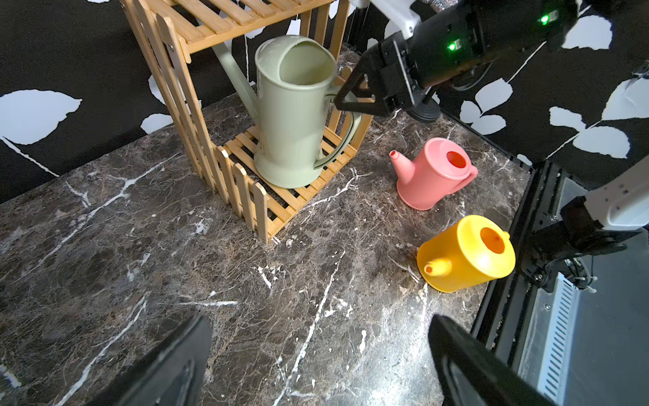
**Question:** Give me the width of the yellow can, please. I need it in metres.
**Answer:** 0.098 metres.

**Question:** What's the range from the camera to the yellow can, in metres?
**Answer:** 0.337 metres.

